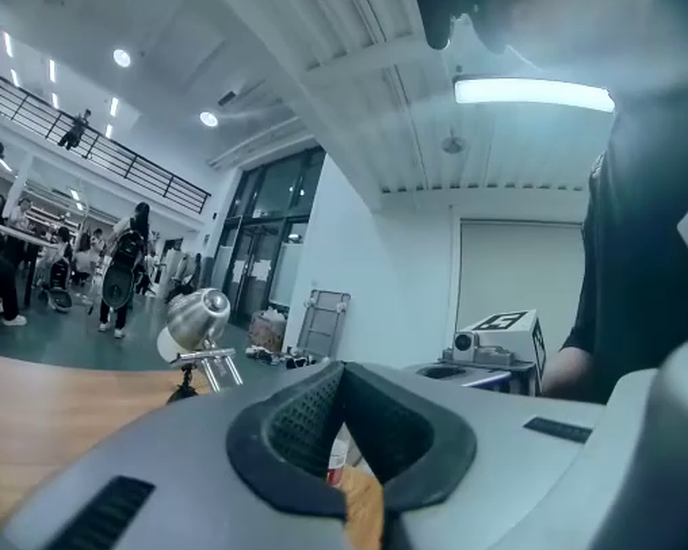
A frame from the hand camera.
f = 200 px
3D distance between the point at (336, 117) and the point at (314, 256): 2.03 m.
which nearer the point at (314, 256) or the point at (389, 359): The point at (389, 359).
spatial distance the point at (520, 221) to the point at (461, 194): 0.88 m.
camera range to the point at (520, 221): 2.13 m.
